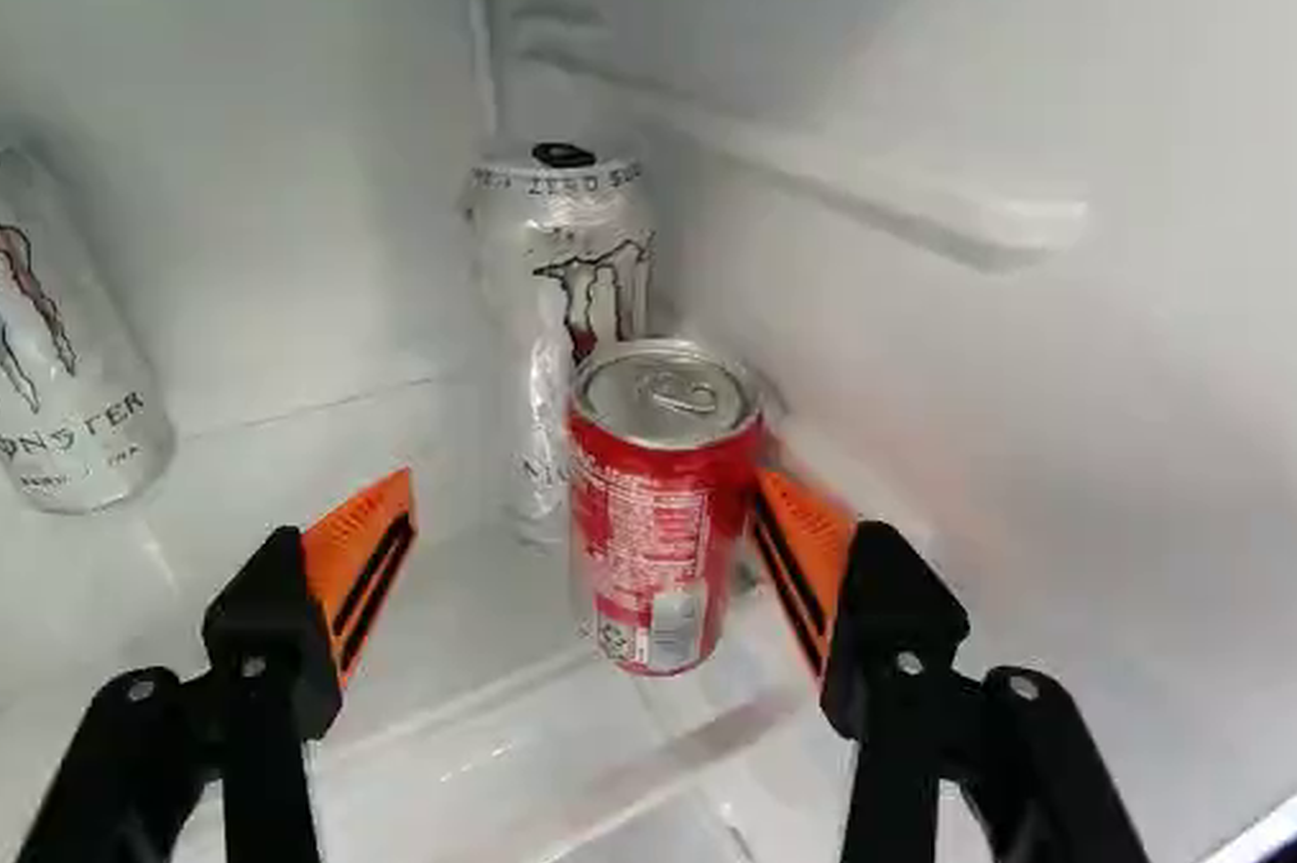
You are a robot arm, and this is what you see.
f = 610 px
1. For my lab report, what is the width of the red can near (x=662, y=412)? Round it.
About 0.05 m.
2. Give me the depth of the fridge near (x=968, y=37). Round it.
About 0.12 m.
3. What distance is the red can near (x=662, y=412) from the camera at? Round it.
About 0.17 m.
